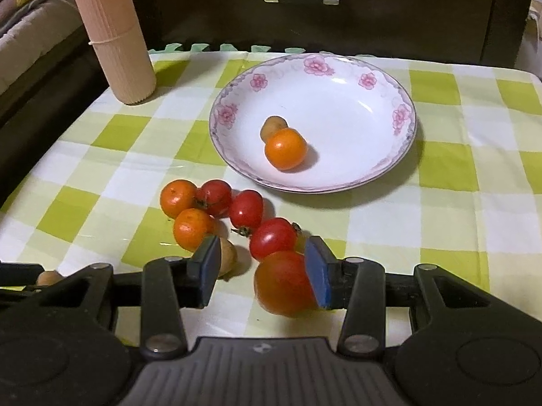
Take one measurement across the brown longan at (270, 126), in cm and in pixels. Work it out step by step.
Real span ≈ 2.4 cm
Opposite edges: (260, 134), (283, 118)
Apparent span = √((283 - 260)² + (134 - 118)²) = 28 px
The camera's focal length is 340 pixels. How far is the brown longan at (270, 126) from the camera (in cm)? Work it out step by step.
Depth = focal length · real span / apparent span = 340 · 2.4 / 28 = 29.1 cm
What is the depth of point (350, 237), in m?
0.239
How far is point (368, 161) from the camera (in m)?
0.271
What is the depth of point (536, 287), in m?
0.175
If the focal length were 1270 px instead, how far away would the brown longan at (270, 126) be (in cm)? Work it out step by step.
Depth = focal length · real span / apparent span = 1270 · 2.4 / 28 = 108.9 cm
